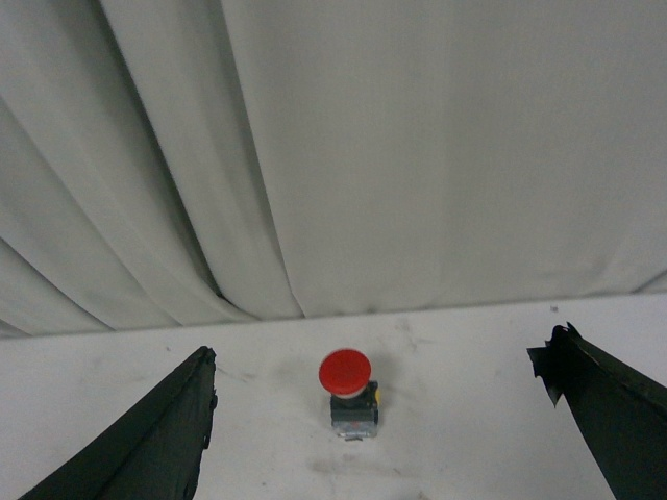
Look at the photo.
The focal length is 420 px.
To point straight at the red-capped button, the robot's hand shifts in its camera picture down.
